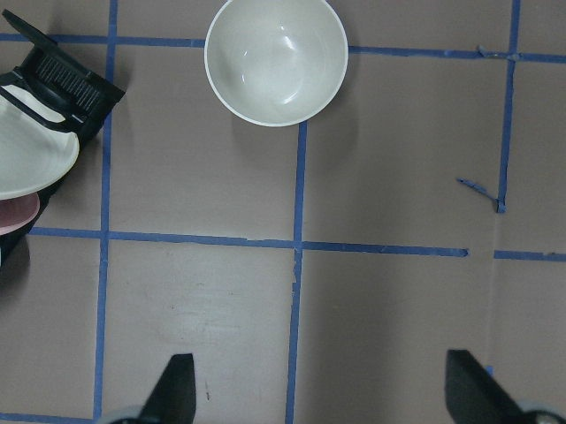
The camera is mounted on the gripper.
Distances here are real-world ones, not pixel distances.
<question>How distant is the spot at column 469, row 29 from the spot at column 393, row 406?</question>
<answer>Around 0.466 m, point to point.</answer>
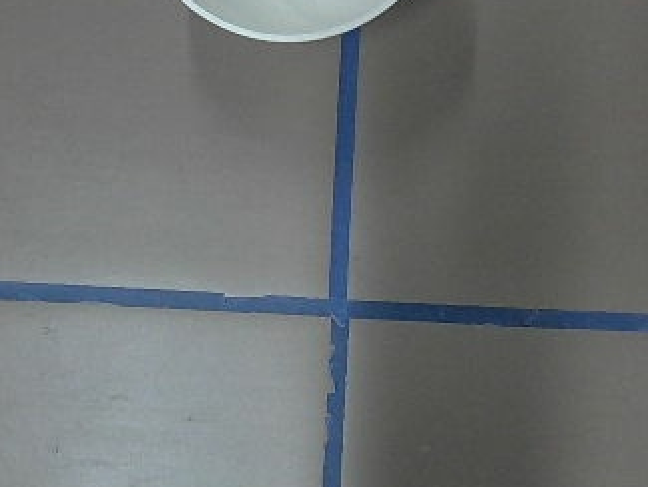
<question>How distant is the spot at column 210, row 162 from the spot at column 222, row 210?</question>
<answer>Around 0.027 m, point to point.</answer>
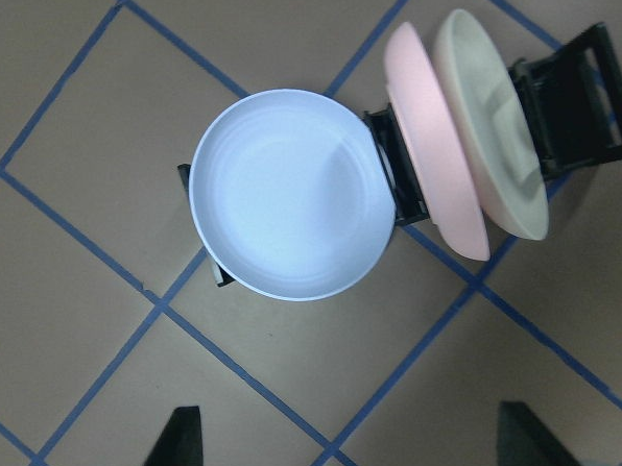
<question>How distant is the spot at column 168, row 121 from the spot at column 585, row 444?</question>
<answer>Around 0.562 m, point to point.</answer>
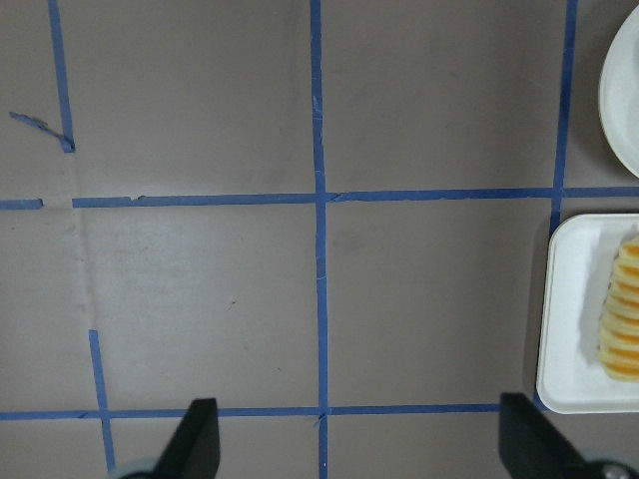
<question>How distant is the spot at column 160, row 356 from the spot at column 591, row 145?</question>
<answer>Around 0.494 m, point to point.</answer>
